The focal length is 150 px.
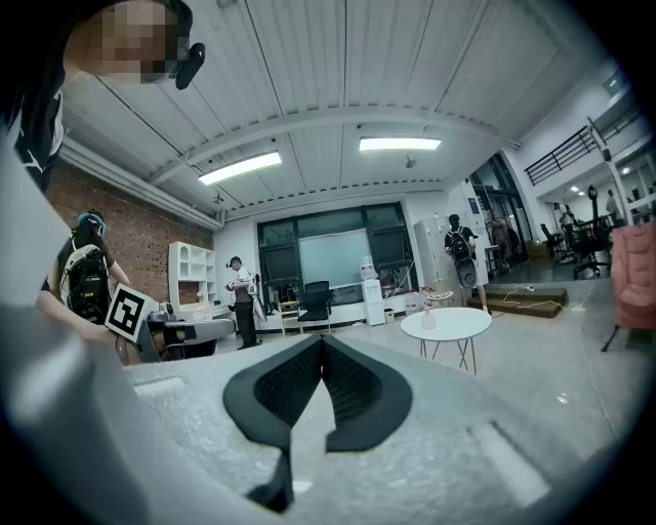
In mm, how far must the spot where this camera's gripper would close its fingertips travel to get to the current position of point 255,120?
2273

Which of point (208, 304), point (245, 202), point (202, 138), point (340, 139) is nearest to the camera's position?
point (202, 138)

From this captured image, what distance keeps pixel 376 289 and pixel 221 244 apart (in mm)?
3625

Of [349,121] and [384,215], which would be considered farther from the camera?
[384,215]

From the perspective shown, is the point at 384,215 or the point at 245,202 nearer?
the point at 245,202

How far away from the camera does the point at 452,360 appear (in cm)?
108.8

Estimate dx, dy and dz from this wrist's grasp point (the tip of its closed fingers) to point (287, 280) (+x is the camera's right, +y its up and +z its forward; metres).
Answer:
(-0.863, -0.460, 3.367)

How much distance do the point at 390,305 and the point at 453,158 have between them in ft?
10.939

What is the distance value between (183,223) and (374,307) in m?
4.135

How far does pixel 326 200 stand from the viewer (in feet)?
10.765

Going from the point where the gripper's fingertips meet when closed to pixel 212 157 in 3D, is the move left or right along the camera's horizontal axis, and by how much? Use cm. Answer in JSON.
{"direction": "left", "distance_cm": 163.8}

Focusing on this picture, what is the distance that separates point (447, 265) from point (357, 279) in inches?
75.52

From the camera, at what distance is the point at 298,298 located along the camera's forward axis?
340.9 centimetres

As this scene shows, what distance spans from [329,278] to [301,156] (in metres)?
2.487

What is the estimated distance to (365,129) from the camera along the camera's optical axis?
5.745ft

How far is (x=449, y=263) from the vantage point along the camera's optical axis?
2581 mm

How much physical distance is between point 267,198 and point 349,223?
78.32 inches

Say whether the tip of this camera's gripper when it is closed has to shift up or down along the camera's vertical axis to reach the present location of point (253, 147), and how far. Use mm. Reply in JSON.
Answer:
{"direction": "up", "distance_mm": 1607}

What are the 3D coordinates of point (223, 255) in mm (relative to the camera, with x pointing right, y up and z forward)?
(-2410, 55, 3297)

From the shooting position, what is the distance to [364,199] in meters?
3.331

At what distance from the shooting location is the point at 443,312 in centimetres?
83.2

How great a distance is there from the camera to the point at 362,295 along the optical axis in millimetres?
3376

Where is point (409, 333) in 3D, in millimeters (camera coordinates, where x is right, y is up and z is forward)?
(413, -372, 661)

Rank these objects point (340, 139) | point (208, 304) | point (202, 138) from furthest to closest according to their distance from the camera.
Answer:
point (208, 304)
point (340, 139)
point (202, 138)

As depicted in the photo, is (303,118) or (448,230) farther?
(448,230)

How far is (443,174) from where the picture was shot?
2.870m

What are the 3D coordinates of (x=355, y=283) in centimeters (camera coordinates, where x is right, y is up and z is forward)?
(67.2, -57.4, 342.7)
